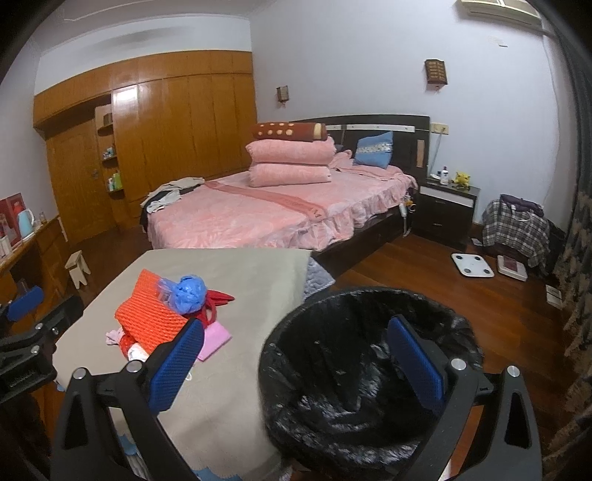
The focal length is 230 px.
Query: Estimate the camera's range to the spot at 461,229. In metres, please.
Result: roughly 1.383 metres
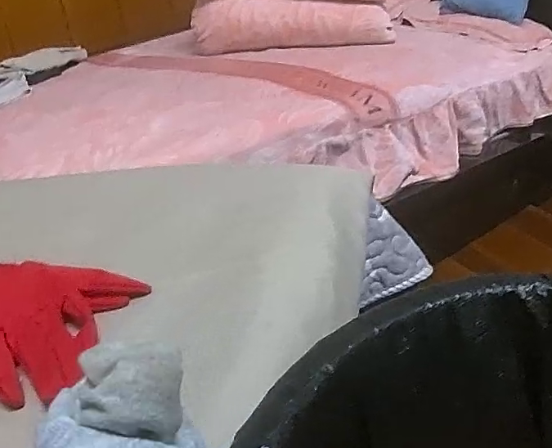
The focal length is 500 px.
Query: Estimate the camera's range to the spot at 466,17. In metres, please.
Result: roughly 1.690 metres
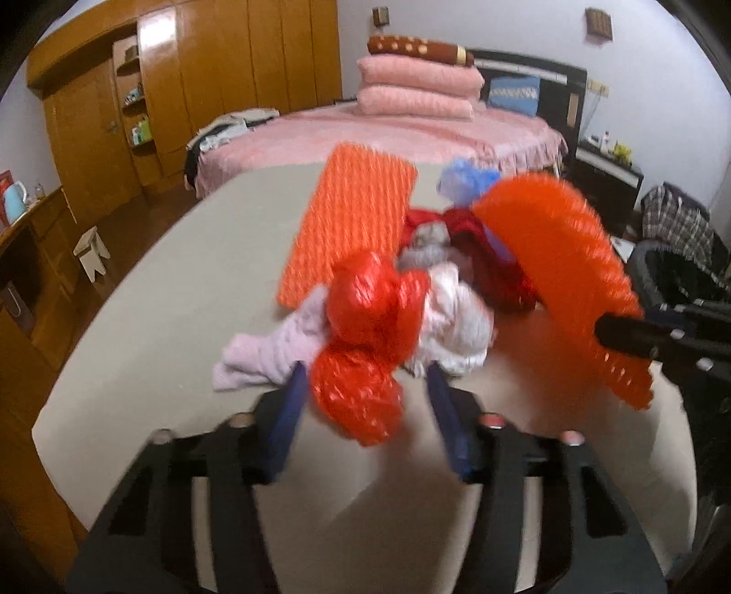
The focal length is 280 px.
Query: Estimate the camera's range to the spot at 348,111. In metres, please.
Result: roughly 1.422 metres
